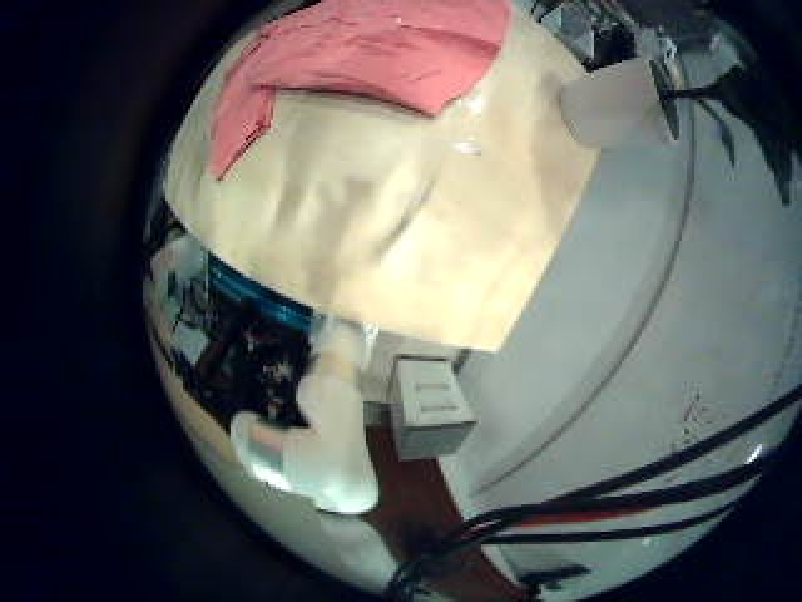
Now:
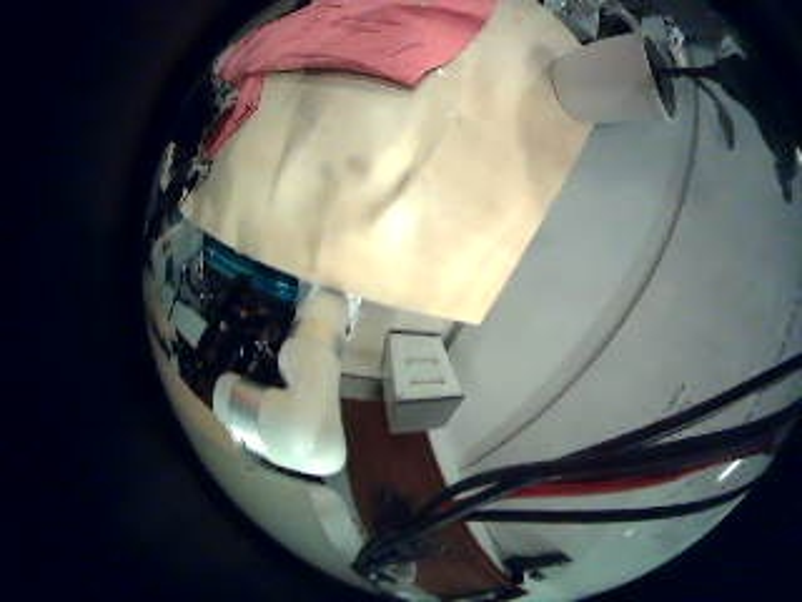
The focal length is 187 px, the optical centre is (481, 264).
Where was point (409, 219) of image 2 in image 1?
[427, 249]
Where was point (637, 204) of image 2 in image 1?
[643, 220]
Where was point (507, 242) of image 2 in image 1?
[523, 268]
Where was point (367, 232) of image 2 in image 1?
[383, 262]
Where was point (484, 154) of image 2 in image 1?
[500, 182]
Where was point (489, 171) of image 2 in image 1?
[505, 200]
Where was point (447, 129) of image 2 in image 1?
[463, 158]
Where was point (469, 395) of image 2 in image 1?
[481, 419]
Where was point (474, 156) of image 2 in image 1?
[490, 185]
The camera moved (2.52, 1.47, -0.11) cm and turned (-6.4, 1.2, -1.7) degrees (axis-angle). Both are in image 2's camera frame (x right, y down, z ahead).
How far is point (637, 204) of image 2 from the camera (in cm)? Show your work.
Match in image 1: (643, 220)
Lens distortion: too large to triangulate
Depth by eye ≈ 59.4 cm
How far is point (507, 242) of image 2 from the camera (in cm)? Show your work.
Match in image 1: (523, 268)
Lens distortion: small
With the camera's turn undone = (523, 268) rotated by (6.4, -1.2, 1.7) degrees = (519, 248)
Shift in x = 519 - 507 = 12 px
Pixels from centre = 519 - 481 = 38 px
Depth = (focal length * move right - pixels from centre * move ahead) / shift = (187 * 2.52 - 38 * (-0.11)) / 12 = (471.24 - (-4.18)) / 12 = 475.42 / 12 = 39.6 cm
